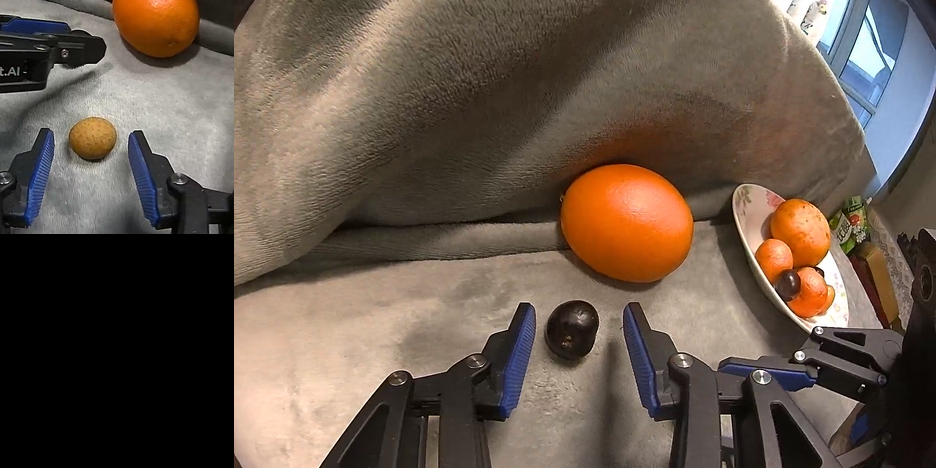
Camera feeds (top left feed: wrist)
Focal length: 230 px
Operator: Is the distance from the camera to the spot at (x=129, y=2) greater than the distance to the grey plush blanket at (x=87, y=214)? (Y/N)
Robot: Y.
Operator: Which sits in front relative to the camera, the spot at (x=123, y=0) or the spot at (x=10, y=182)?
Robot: The spot at (x=10, y=182).
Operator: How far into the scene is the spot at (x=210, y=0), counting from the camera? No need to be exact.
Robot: 0.15 m.
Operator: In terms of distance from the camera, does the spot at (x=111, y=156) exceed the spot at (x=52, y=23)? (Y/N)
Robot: N.
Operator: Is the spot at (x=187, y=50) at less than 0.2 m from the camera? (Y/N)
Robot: Y.
